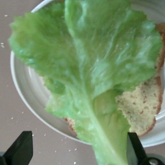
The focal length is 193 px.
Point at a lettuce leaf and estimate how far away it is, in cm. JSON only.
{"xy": [92, 63], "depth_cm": 13.8}
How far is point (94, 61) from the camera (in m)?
0.138
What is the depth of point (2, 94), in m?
0.257
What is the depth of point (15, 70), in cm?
18.8
